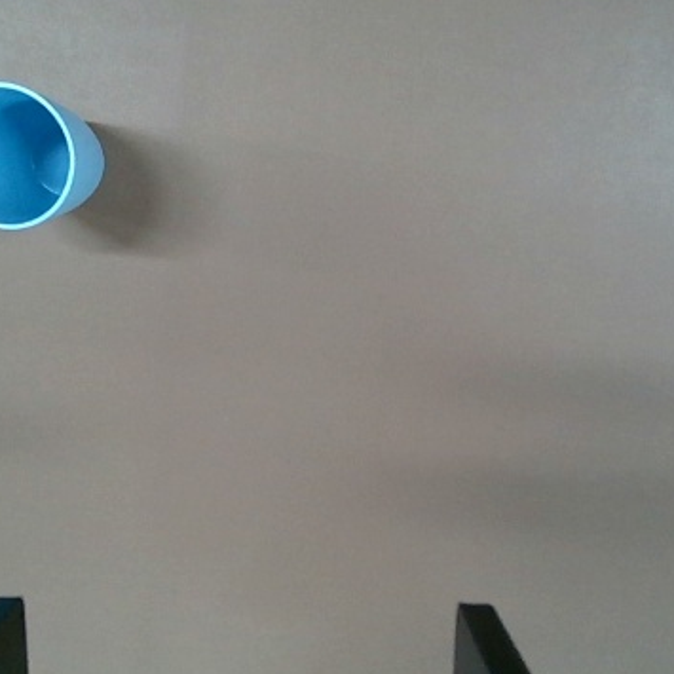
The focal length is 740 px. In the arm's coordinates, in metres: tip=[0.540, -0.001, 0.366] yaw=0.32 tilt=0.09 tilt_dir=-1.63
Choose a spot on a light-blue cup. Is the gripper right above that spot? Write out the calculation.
Light-blue cup: at (18, 158)
Spot straight below the gripper: (292, 330)
Error right in the image ~ -0.178 m
Error up in the image ~ 0.120 m
Image right, in the arm's axes = (cos(yaw), sin(yaw)) = (cos(0.32), sin(0.32)) = (0.949, 0.315)
Image up, in the arm's axes = (-sin(yaw), cos(yaw)) = (-0.315, 0.949)
Move = error right * image right + error up * image up = -0.178 * (0.949, 0.315) + 0.120 * (-0.315, 0.949) = (-0.207, 0.058) m
Target = tip + move = (0.540, -0.001) + (-0.207, 0.058) = (0.333, 0.057) m
Distance to move = sqrt((-0.207)**2 + 0.058**2) = 0.215 m
Lined up (within 0.02 m)? 0.215 >= 0.02, so no
